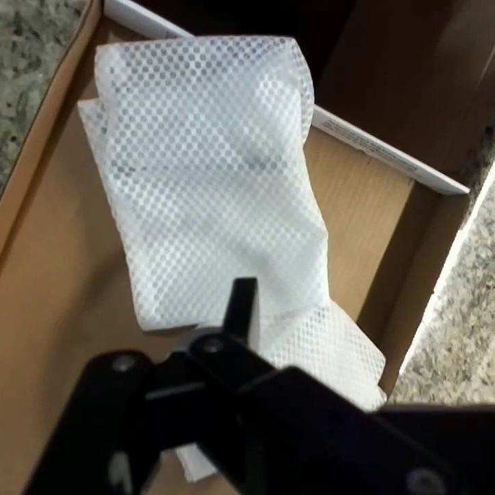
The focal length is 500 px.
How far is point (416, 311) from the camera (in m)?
0.445
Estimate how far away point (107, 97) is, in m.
0.332
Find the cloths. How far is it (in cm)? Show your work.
Position in the image: (211, 172)
Opposite edges: (126, 256), (317, 205)
Size in the image = sqrt((317 - 126)**2 + (256 - 205)**2) = 198 px
Actual size ~ 14.1 cm
Distance = focal length * actual size / size in the image = 500 * 14.1 / 198 = 35.6 cm
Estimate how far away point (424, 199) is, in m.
0.459
